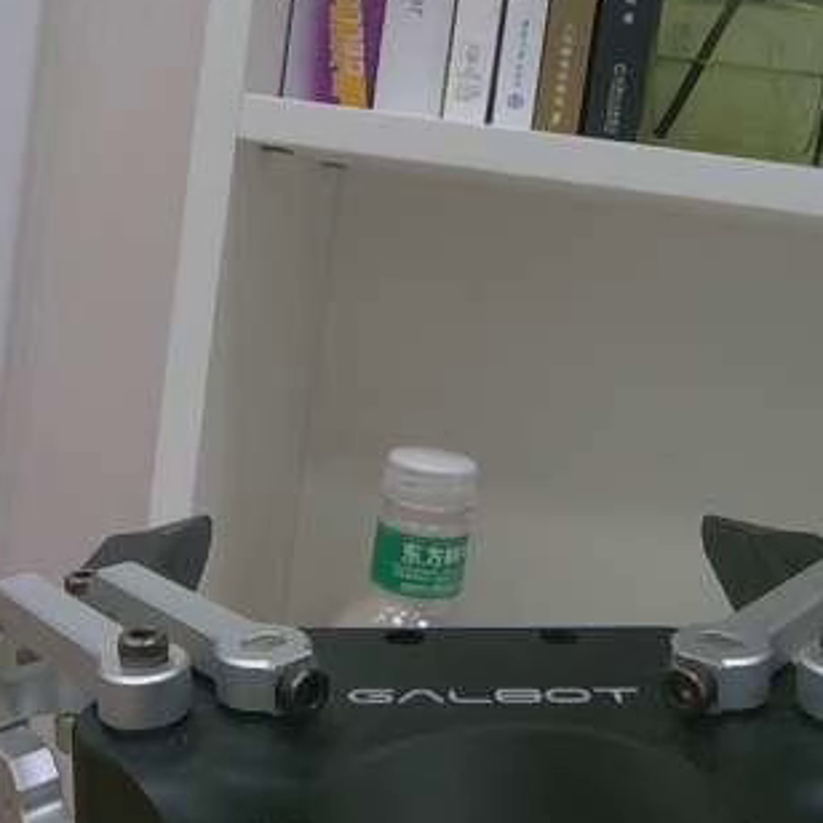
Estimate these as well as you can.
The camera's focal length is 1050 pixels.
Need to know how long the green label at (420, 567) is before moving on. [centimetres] ~4.0 cm
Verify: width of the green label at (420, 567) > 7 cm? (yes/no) no
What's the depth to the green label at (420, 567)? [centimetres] ~44.0 cm
